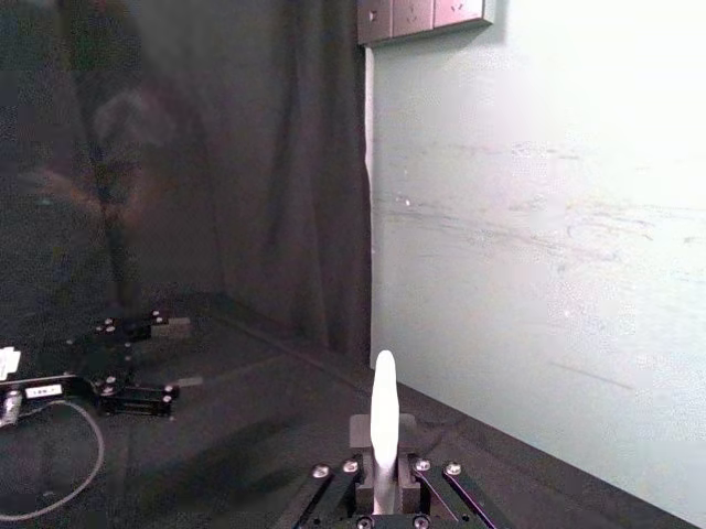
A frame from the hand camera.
Prompt: Find the difference in distance from the camera, the spot at pixel [387, 54] versus the spot at pixel [125, 344].
Response: 46.2 cm

Prompt: Check whether the spot at pixel [68, 295] lies at a greater depth than the spot at pixel [340, 356]. Answer yes or no.
Response: Yes

Prompt: Looking at this photo, what's the depth of the spot at pixel [496, 30]?
Response: 67.8 cm

Prompt: the depth at the spot at pixel [324, 107]?
Response: 84.9 cm

Prompt: Depth to the spot at pixel [611, 289], please.
Response: 63.1 cm

Prompt: What's the straight distance from the spot at pixel [387, 54] over to the spot at pixel [496, 30]?
Response: 22.5 cm

Prompt: Find the distance between the spot at pixel [340, 356] and the spot at pixel [68, 295].
Response: 49.1 cm

Prompt: Between the spot at pixel [611, 289] and the spot at pixel [125, 344], how far is it?
Response: 63.2 cm

